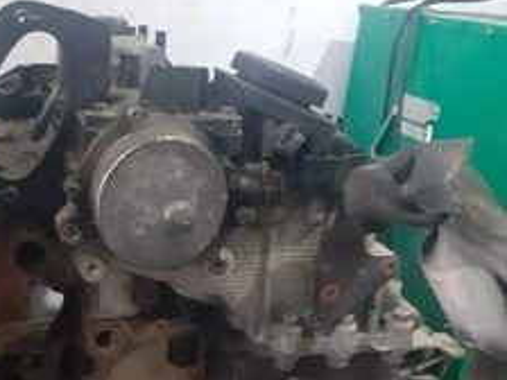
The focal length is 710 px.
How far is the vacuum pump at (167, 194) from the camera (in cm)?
50.2
